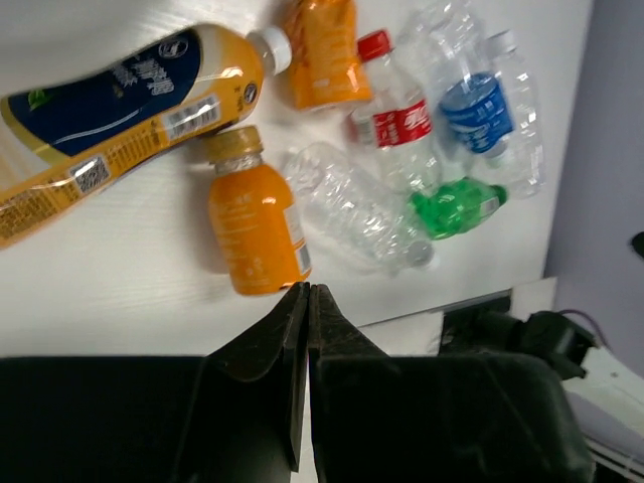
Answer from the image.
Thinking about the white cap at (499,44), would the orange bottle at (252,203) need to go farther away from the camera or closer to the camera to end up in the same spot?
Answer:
Farther.
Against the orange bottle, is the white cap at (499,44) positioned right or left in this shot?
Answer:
Right.
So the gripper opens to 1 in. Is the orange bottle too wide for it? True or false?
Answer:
True.
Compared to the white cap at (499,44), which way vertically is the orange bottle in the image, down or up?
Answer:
Down.
